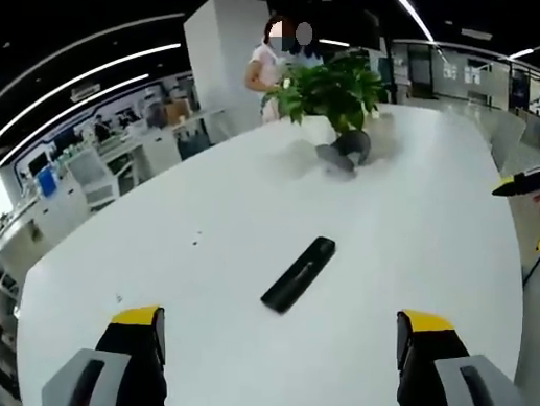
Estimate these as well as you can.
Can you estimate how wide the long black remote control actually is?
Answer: A gripper closing on the long black remote control needs an opening of about 0.038 meters.
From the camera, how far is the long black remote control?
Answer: From the viewpoint of this photo, the long black remote control is 0.300 meters away.
